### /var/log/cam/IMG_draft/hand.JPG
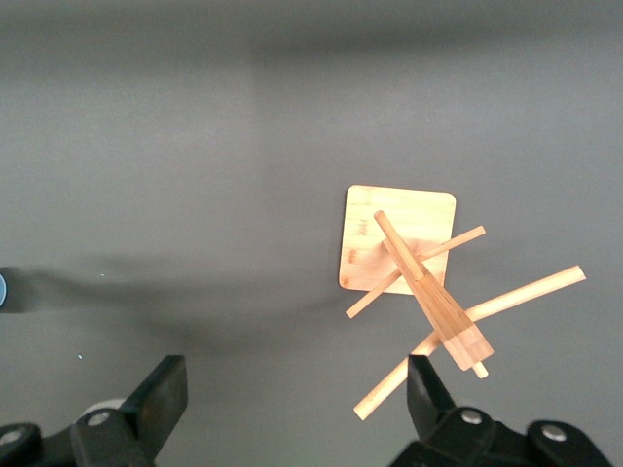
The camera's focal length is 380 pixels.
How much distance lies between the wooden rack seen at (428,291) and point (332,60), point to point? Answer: ~36.9 centimetres
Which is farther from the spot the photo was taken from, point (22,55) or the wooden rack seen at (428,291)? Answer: point (22,55)
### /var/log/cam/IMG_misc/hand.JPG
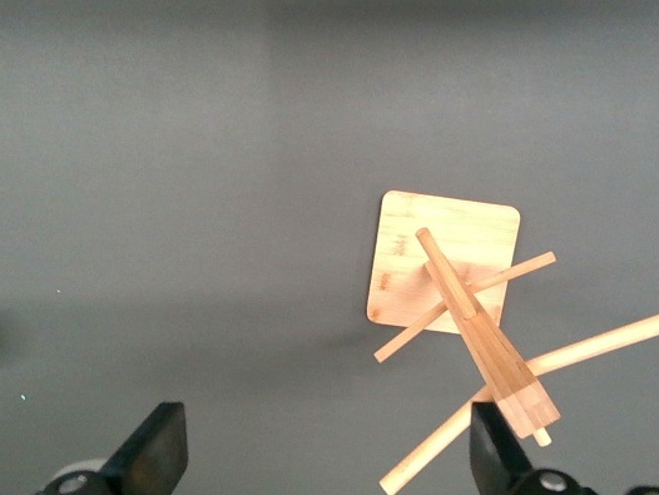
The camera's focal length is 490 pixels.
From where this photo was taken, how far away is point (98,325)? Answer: ~62.0 centimetres
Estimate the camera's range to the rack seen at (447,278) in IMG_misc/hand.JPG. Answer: ~39.4 centimetres
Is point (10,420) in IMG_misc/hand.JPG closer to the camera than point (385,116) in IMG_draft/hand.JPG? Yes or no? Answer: no
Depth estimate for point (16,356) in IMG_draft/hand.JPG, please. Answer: ~64.5 centimetres
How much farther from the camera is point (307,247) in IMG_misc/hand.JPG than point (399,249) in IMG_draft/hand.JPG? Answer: 20.9 centimetres
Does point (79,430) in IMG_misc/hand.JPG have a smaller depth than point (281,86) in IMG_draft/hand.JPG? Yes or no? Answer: no
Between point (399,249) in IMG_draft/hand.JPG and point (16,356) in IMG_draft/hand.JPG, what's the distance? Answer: ~68.7 centimetres
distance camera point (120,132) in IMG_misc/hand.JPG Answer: ~57.3 centimetres
